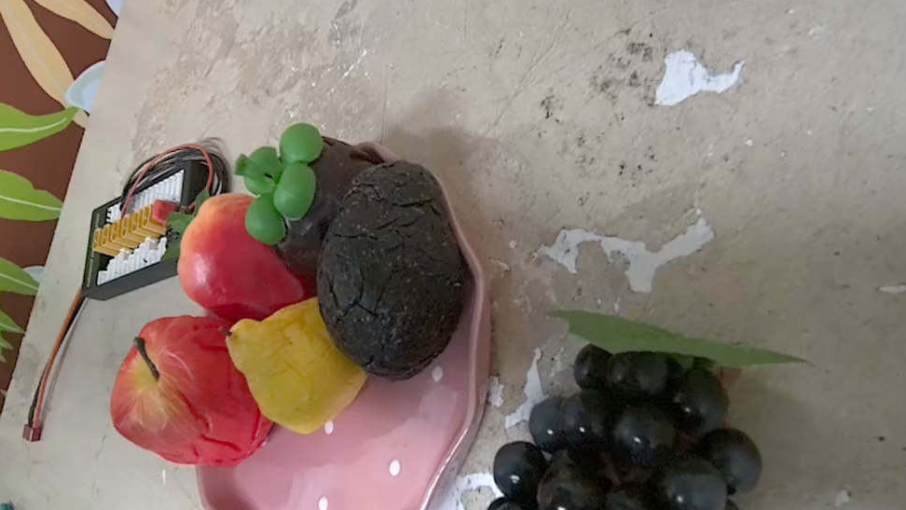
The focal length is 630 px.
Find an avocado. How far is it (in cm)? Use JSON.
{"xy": [395, 279], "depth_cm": 22.8}
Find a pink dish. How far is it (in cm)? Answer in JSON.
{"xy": [321, 504], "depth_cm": 29.5}
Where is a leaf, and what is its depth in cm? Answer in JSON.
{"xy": [607, 325], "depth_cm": 21.4}
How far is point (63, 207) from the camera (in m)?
0.583
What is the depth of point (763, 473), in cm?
19.7
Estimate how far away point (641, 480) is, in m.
0.183
